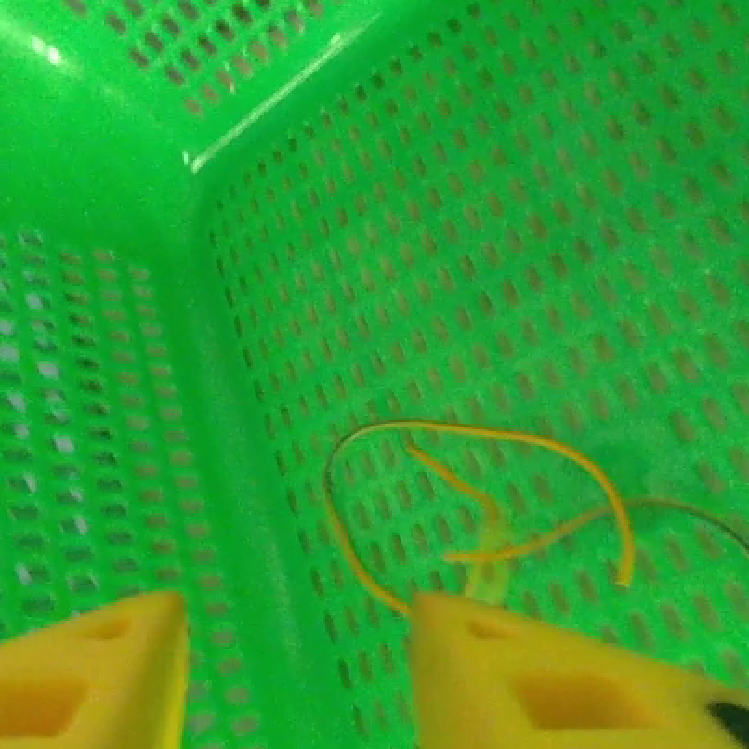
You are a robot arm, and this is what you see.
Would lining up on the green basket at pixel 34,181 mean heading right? no
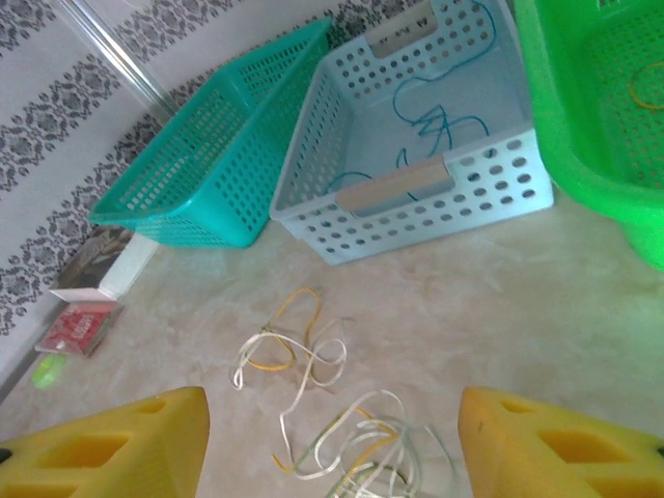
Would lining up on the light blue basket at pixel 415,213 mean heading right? yes
